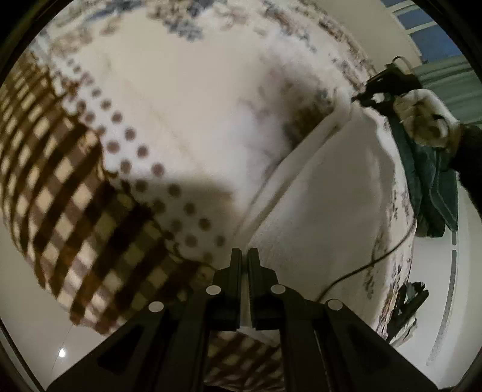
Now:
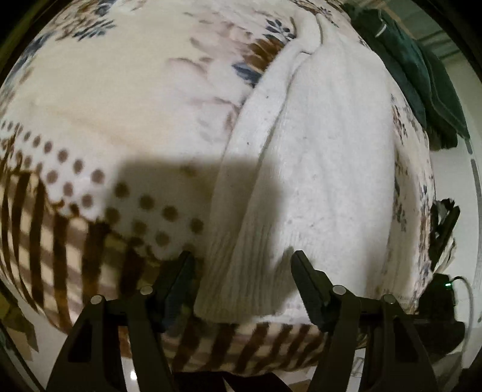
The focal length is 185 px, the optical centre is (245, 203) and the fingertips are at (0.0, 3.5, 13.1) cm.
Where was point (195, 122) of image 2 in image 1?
[244, 162]
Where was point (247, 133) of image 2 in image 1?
[276, 184]
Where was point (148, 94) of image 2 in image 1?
[218, 122]
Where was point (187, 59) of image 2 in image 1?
[253, 106]
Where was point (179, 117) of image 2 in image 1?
[234, 153]
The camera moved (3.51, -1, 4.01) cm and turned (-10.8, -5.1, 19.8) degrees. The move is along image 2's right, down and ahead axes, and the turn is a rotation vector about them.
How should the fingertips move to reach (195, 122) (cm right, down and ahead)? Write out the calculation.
Same point in image 1: (244, 162)
Lens distortion: too large to triangulate
Depth ≈ 13.3 cm
Right of the camera ≈ -3.9 cm
Down from the camera ≈ -6.4 cm
Offset = (right, down, depth) − fingertips = (-3.9, -6.4, 13.3) − (0.0, 3.5, 13.1) = (-3.9, -9.9, 0.2) cm
Between the fingers? no
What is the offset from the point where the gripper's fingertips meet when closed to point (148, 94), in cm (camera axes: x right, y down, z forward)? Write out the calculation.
Same point in image 1: (218, 122)
Lens distortion: too large to triangulate
Depth ≈ 11.7 cm
Right of the camera ≈ -8.0 cm
Down from the camera ≈ -8.9 cm
Offset = (right, down, depth) − fingertips = (-8.0, -8.9, 11.7) − (0.0, 3.5, 13.1) = (-8.0, -12.4, -1.4) cm
Between the fingers? no
